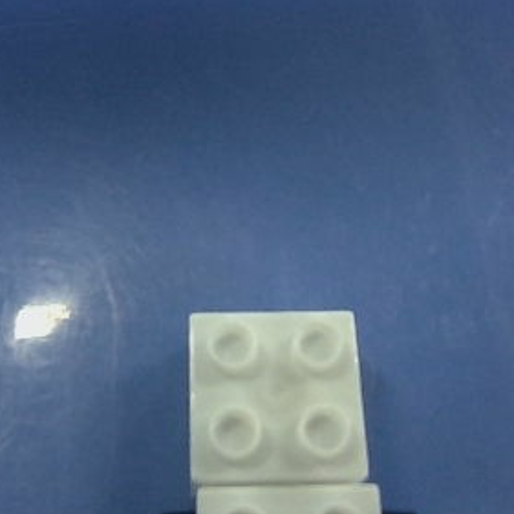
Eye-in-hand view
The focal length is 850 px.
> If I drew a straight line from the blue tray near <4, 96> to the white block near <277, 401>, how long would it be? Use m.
0.104 m.
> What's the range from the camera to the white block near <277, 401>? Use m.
0.155 m.
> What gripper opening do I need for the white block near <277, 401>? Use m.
0.031 m.
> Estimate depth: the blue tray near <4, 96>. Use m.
0.205 m.
